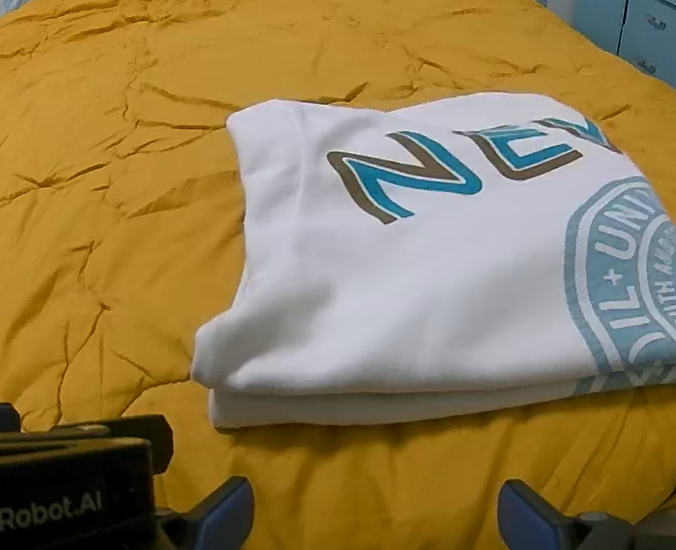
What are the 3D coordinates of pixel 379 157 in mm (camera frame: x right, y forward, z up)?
(23, 300, 69)

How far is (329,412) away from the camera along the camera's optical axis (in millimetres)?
207

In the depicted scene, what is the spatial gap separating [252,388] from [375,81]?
40.6cm

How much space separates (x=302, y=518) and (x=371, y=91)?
41.3cm

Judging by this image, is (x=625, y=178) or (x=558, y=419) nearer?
(x=558, y=419)

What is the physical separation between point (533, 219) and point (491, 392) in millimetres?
90

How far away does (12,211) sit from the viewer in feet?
1.40

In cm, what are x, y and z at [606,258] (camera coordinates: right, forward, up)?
(12.0, 21.4, 1.1)

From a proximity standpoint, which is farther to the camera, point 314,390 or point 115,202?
point 115,202

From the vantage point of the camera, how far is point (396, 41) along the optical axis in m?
0.62

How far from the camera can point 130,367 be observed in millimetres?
250

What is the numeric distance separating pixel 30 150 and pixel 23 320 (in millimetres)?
348

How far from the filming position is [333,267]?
0.24 m

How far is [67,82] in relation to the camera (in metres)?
0.73

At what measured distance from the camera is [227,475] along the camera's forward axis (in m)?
0.20

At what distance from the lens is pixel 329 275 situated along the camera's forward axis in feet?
0.76

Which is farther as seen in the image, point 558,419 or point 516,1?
point 516,1
